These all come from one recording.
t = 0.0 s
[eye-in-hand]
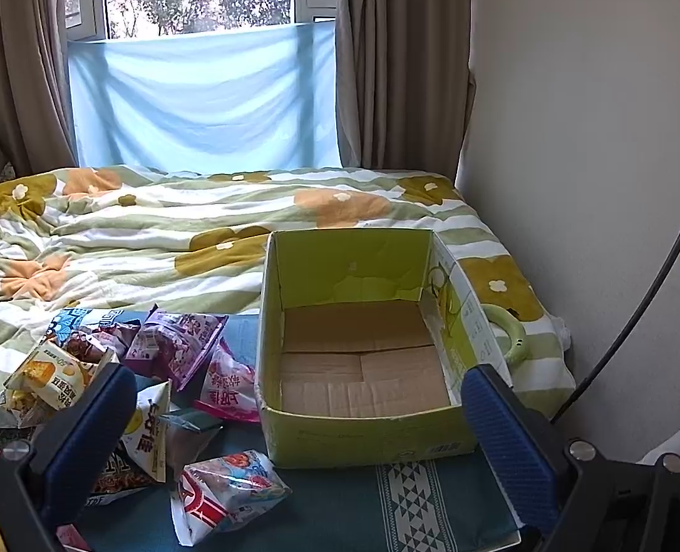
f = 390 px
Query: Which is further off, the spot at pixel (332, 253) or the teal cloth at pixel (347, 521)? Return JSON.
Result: {"answer": "spot at pixel (332, 253)"}
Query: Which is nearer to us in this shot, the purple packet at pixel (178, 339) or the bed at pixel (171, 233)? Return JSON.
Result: {"answer": "purple packet"}
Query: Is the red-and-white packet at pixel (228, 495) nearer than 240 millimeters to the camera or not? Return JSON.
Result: {"answer": false}
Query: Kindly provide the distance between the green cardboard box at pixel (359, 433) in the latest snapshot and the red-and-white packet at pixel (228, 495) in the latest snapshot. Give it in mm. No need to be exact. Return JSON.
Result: {"answer_mm": 139}
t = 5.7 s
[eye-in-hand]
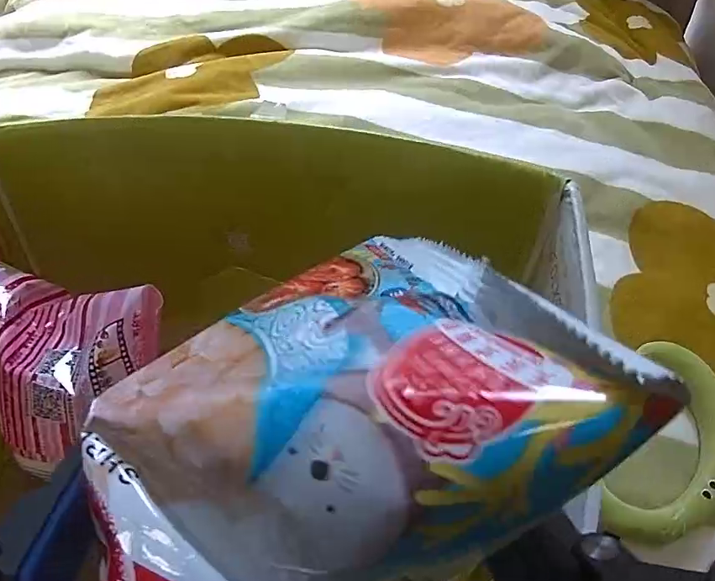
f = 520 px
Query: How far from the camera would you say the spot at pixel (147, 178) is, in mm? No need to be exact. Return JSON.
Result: {"answer_mm": 194}
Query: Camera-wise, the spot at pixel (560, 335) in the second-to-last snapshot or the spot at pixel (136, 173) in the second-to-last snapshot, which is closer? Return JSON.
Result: {"answer": "spot at pixel (560, 335) in the second-to-last snapshot"}
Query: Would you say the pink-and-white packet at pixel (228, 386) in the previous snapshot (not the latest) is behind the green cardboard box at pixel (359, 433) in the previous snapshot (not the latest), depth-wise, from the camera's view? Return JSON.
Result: {"answer": true}
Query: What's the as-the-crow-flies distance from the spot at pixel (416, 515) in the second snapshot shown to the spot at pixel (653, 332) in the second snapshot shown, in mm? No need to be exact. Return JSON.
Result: {"answer_mm": 500}
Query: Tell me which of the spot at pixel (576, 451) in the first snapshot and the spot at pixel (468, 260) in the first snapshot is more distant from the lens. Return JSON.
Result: {"answer": "spot at pixel (468, 260) in the first snapshot"}
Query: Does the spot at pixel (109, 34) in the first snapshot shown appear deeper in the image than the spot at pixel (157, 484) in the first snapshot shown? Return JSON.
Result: {"answer": true}
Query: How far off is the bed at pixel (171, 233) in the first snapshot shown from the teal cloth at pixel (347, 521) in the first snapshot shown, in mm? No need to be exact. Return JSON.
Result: {"answer_mm": 966}
